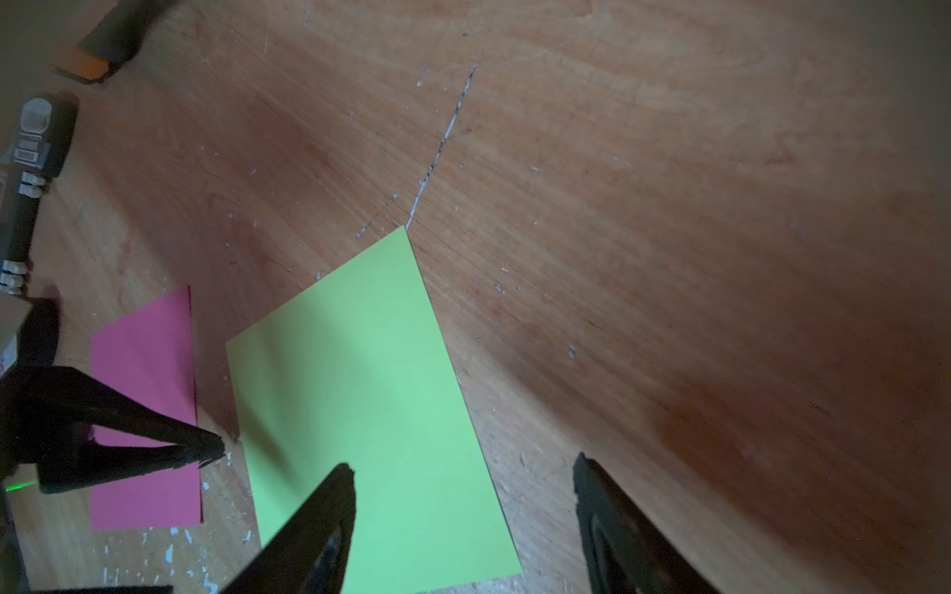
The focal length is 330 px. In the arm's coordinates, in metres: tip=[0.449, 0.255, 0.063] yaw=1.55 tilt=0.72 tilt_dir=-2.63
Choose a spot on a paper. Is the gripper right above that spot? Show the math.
Paper: pixel (344, 384)
Where the gripper would land: (513, 439)
Offset right in the picture ≈ -0.091 m
Offset up in the picture ≈ 0.015 m
Picture right, in the arm's axes = (cos(yaw), sin(yaw)) = (cos(1.55), sin(1.55)) = (0.021, 1.000)
Picture up, in the arm's axes = (-sin(yaw), cos(yaw)) = (-1.000, 0.021)
Move = offset right · picture right + offset up · picture up = -0.091 · (0.021, 1.000) + 0.015 · (-1.000, 0.021) = (-0.017, -0.091) m
Goal = tip + move = (0.449, 0.255) + (-0.017, -0.091) = (0.432, 0.164) m
Length of the move = √((-0.017)² + (-0.091)²) = 0.093 m
Lined up (within 0.02 m)? 0.093 ≥ 0.02, so no
